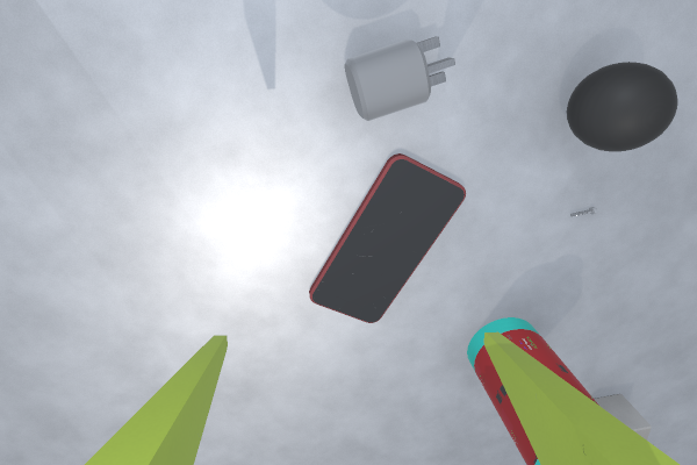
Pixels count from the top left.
Input: Which way to the charger from the tool tip, left or right?
Options: left | right
Output: right
Input: how far away is the ball from the camera in this shot
Options: 14.4 cm | 22.2 cm
Output: 22.2 cm
Input: Determine whether the bolt is within 16 cm of the end-effector fingertips.
Options: No | Yes
Output: No
Input: Test item: indicate whether the ball is located left or right of the gripper.
Options: left | right
Output: right
Input: gap between jaw tips and the phone?
Options: 15.2 cm | 8.2 cm | 28.2 cm | 52.5 cm
Output: 15.2 cm
